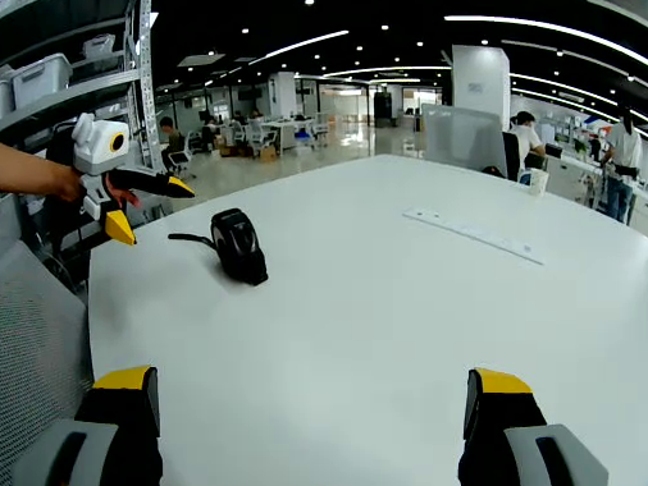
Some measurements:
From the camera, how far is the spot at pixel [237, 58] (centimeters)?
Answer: Depth: 436.9 centimeters.
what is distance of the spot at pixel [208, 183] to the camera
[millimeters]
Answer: It's about 3524 millimeters away.
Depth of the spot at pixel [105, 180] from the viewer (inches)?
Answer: Roughly 10.7 inches.
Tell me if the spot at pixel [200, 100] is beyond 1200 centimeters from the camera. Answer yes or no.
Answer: no
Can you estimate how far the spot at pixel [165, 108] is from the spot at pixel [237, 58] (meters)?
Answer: They're about 1.905 meters apart.
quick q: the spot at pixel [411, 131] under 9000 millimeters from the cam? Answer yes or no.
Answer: yes
